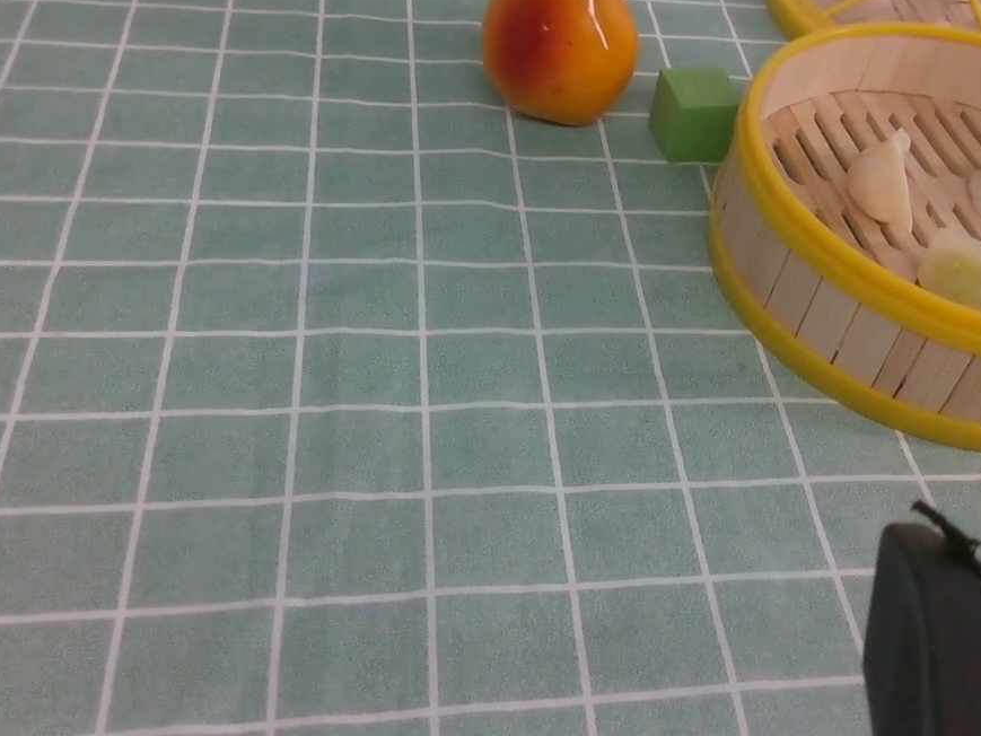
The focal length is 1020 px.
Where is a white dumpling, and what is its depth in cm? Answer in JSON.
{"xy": [876, 178], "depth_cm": 45.7}
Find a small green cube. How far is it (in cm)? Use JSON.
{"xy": [695, 96], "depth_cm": 50.2}
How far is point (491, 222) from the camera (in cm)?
46.9
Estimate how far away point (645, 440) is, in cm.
39.4
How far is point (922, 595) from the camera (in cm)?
9.5
